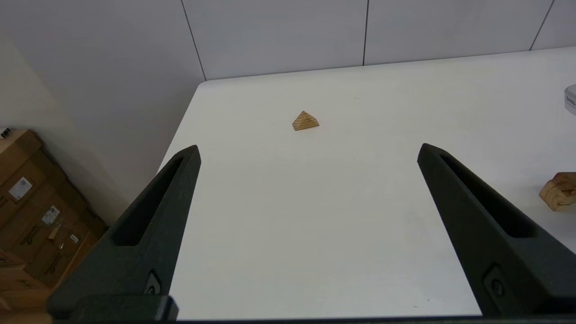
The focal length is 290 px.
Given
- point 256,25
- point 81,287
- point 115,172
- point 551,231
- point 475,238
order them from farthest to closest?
point 115,172 → point 256,25 → point 551,231 → point 475,238 → point 81,287

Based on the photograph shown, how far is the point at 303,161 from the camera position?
47.5 cm

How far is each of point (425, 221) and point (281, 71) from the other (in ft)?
1.633

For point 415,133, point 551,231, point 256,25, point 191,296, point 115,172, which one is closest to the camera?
point 191,296

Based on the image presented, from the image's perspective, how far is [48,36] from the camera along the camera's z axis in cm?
64.6

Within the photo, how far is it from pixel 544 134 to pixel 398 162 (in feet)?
0.864

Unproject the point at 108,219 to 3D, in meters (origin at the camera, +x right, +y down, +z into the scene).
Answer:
(-0.743, 0.217, 1.162)

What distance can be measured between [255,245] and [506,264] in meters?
0.321

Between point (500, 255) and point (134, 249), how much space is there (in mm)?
92

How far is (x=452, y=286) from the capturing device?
1.026 feet

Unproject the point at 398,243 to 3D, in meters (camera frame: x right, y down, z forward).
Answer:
(0.130, 0.095, 0.354)

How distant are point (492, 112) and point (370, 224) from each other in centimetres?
36.3

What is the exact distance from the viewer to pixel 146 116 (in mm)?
795

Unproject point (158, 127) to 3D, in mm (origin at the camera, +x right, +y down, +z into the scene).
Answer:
(-381, -109, 823)

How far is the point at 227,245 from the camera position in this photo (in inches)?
14.49

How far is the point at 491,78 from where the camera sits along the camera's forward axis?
62.7cm

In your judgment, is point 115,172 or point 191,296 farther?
point 115,172

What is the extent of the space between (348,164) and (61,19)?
0.685 m

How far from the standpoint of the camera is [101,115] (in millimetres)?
792

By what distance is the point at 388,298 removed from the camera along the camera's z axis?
308 mm

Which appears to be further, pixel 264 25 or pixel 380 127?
pixel 264 25

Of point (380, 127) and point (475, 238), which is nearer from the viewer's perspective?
point (475, 238)

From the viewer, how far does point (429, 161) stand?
114 mm
